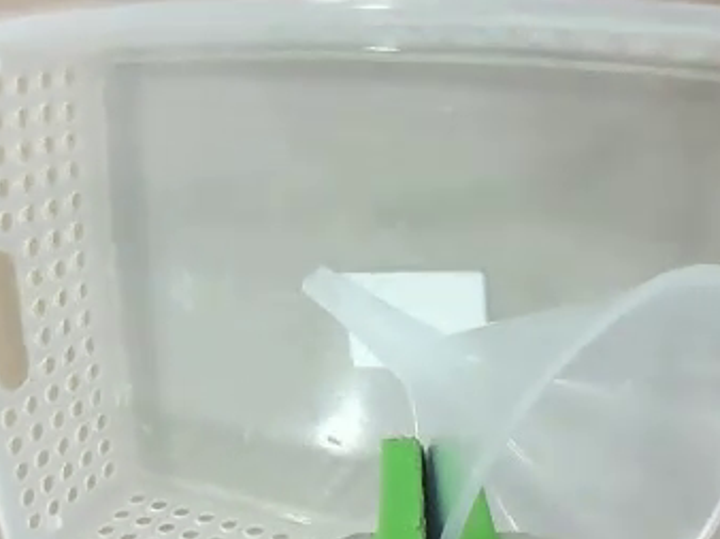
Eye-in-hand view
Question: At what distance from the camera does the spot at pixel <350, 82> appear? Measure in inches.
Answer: I'd say 9.9 inches.

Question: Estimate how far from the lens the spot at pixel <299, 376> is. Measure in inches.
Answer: It's 11.5 inches away.

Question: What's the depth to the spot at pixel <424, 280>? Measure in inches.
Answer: 10.3 inches from the camera.

